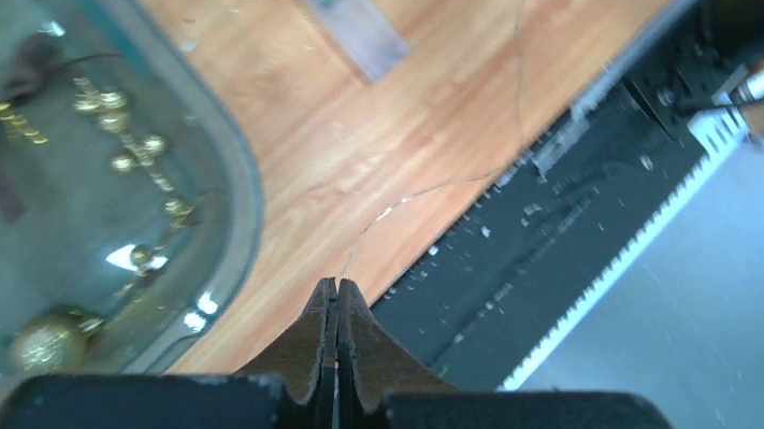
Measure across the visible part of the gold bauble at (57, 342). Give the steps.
Physical size ≈ 3.6 cm
Opposite edges: (26, 325), (83, 357)
Size in pixels = √((83 − 26)² + (357 − 325)²) = 65 px
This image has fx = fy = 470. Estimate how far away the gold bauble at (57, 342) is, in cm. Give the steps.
Depth = focal length × physical size ÷ size in pixels = 470 × 3.6 ÷ 65 = 26.0 cm
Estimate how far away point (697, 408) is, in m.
0.396
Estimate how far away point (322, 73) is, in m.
0.319
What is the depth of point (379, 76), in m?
0.314
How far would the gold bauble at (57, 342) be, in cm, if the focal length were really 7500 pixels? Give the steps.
Depth = focal length × physical size ÷ size in pixels = 7500 × 3.6 ÷ 65 = 415.4 cm
